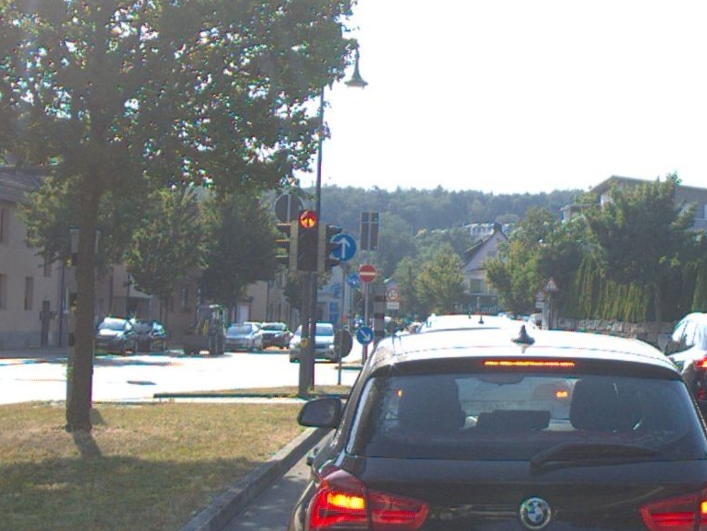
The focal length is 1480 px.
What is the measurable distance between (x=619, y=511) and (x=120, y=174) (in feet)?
37.8

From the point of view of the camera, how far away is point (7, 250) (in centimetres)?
6423

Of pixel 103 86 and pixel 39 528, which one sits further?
pixel 103 86

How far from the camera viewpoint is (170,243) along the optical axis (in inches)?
3018

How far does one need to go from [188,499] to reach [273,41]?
6.40 meters

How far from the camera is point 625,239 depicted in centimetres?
6062

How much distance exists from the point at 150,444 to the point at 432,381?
1185cm

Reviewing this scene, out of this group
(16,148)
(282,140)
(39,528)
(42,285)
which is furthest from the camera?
(42,285)

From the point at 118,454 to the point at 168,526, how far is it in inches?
209

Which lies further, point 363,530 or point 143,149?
point 143,149

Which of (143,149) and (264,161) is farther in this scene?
(264,161)

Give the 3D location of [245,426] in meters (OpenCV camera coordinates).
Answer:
(-1.44, 2.05, 19.95)

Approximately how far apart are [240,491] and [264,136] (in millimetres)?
5472

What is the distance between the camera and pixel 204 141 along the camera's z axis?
16.5 meters

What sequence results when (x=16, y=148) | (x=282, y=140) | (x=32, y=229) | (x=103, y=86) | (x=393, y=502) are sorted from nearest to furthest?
(x=393, y=502) → (x=103, y=86) → (x=282, y=140) → (x=16, y=148) → (x=32, y=229)

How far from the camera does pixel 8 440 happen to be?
16741mm

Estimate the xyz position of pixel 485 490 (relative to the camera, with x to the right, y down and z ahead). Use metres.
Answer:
(0.43, 0.70, 4.78)

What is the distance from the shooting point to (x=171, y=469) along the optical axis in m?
13.5

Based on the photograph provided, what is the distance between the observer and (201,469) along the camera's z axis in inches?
533

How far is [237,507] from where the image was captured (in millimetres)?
11398

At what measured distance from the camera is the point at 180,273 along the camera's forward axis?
262ft

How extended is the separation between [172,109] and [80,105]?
3.30ft

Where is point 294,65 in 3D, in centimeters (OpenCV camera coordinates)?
(-64, -209, 1657)
